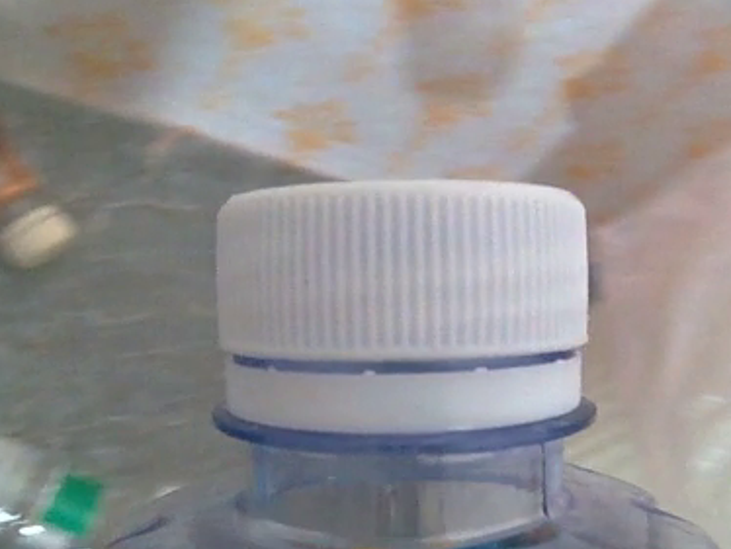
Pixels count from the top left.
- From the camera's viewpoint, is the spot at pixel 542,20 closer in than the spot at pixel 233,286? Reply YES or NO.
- NO
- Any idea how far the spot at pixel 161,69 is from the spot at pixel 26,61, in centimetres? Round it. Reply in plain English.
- Roughly 7 cm in a straight line.
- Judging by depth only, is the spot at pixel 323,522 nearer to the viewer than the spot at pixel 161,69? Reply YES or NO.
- YES
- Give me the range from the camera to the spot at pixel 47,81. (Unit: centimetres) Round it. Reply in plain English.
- I'd say 47 cm.
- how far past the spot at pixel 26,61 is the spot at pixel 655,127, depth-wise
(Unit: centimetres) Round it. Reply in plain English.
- It's 12 cm farther away.
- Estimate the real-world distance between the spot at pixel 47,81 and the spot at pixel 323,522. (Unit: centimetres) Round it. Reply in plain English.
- It comes to 46 cm.
